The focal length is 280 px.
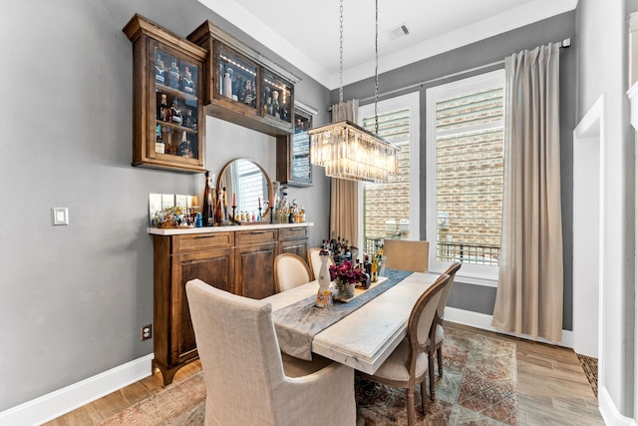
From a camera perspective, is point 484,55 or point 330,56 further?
point 330,56

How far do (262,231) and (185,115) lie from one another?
49.5 inches

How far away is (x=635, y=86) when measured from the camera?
4.38ft

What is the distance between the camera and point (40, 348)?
177 centimetres

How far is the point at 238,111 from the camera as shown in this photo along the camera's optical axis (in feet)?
8.69

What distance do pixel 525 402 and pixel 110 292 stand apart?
309 cm

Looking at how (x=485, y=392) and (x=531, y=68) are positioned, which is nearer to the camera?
(x=485, y=392)

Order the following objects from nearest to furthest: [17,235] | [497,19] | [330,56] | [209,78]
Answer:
[17,235]
[209,78]
[497,19]
[330,56]

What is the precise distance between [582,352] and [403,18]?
12.4 ft

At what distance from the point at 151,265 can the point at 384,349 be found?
198cm

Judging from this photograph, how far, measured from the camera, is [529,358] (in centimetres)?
251

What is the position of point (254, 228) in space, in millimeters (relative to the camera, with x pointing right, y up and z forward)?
(-628, -156, 2711)

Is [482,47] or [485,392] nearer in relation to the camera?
[485,392]

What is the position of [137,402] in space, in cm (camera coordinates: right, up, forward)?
(-127, -132, 193)

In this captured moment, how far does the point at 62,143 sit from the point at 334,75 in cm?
350

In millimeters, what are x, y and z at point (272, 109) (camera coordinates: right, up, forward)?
(-517, 1156, 3098)

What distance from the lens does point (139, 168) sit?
2.23 metres

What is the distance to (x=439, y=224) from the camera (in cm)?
346

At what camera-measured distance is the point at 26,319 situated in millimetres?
1723

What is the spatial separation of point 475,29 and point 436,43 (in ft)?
1.38

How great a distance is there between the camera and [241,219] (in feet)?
9.60

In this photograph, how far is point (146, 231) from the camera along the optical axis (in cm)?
227

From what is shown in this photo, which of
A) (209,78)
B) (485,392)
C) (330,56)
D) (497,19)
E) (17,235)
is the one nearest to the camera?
(17,235)
